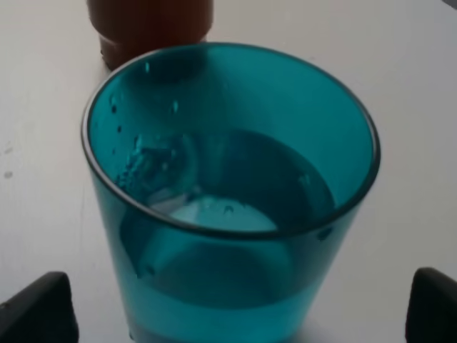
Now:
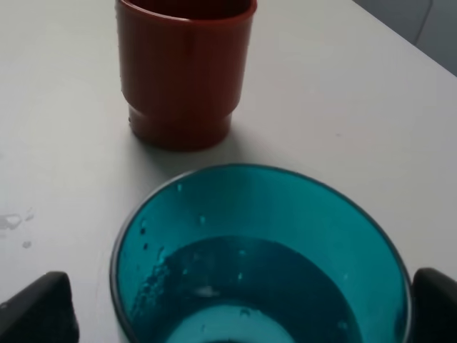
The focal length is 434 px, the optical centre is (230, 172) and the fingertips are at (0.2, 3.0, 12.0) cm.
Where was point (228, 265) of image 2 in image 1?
[207, 161]
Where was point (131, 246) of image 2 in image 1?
[102, 122]
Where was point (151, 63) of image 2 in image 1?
out of view
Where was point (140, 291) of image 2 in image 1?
[119, 175]
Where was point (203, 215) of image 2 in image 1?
[176, 100]
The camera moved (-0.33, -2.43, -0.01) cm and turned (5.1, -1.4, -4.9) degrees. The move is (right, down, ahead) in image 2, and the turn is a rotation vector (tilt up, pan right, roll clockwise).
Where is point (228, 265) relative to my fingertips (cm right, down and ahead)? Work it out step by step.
In image 1: (207, 161)
Lens distortion: small
Without the rotation = (207, 161) rotated by (-5.1, 1.4, 4.9) degrees = (217, 198)
Shift in y = 198 − 265 = -67 px
Pixels from centre = 198 − 172 = 26 px
Depth = (focal length × move down − pixels from centre × move ahead) ÷ shift = (434 × (-2.43) − 26 × (-0.01)) ÷ (-67) = (-1054.62 − (-0.26)) ÷ (-67) = -1054.36 ÷ (-67) = 15.7 cm
Right of the camera = (x − centre x) × depth ÷ focal length = (228 − 230) × 15.7 ÷ 434 = -0.1 cm
Down from the camera = (y − centre y) × depth ÷ focal length = (265 − 172) × 15.7 ÷ 434 = 3.4 cm
From the fingertips = (right, down, depth) − fingertips = (-0.1, 3.4, 15.7) − (0.2, 3.0, 12.0) = (-0.3, 0.4, 3.7) cm
Between the fingers? no
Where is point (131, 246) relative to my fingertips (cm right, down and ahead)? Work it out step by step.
In image 1: (102, 122)
Lens distortion: small
Without the rotation = (102, 122) rotated by (-5.1, 1.4, 4.9) degrees = (117, 151)
Shift in y = 151 − 246 = -95 px
Pixels from centre = 151 − 172 = -21 px
Depth = (focal length × move down − pixels from centre × move ahead) ÷ shift = (434 × (-2.43) − (-21) × (-0.01)) ÷ (-95) = (-1054.62 − 0.21) ÷ (-95) = -1054.83 ÷ (-95) = 11.1 cm
Right of the camera = (x − centre x) × depth ÷ focal length = (131 − 230) × 11.1 ÷ 434 = -2.5 cm
Down from the camera = (y − centre y) × depth ÷ focal length = (246 − 172) × 11.1 ÷ 434 = 1.9 cm
From the fingertips = (right, down, depth) − fingertips = (-2.5, 1.9, 11.1) − (0.2, 3.0, 12.0) = (-2.7, -1.1, -0.9) cm
Between the fingers? maybe
